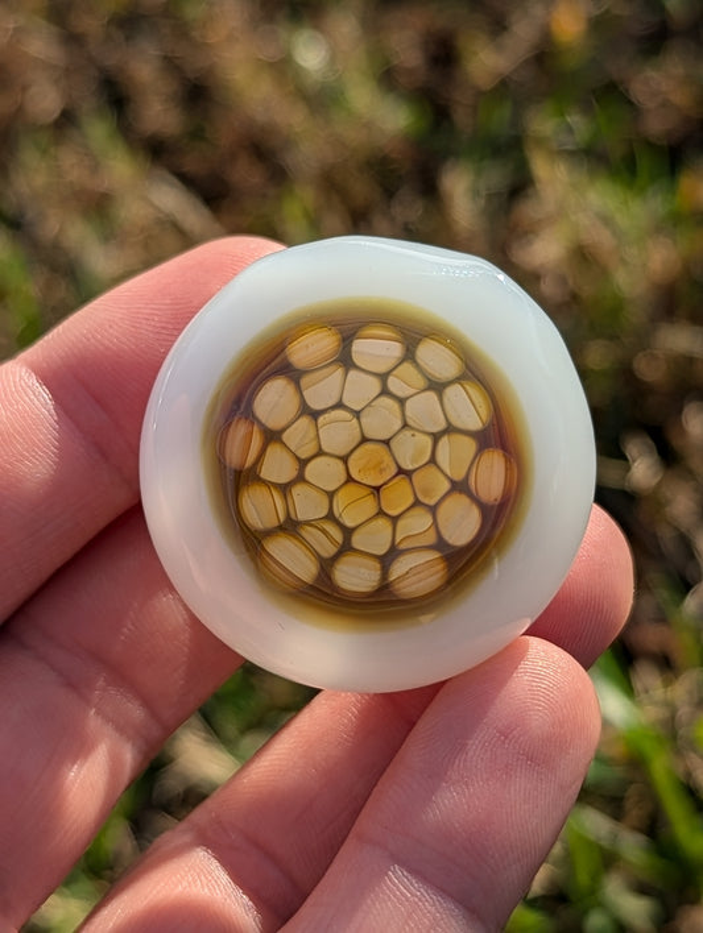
the round glass marble physical width ... 4 cm
